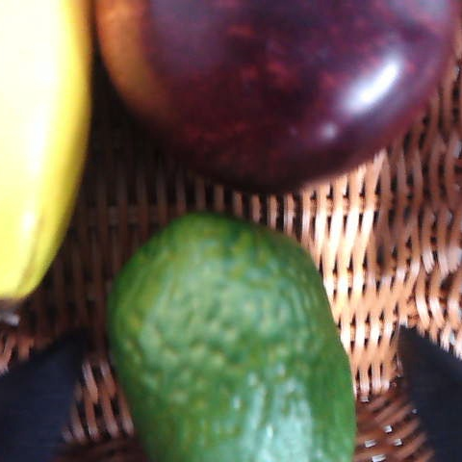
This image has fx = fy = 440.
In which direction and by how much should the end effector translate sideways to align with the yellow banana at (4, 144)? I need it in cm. 4.7 cm left.
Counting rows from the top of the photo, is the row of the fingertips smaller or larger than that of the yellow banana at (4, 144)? Larger.
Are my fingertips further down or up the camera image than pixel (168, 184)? Down.
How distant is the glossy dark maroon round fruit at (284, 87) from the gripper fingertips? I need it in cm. 7.3 cm.
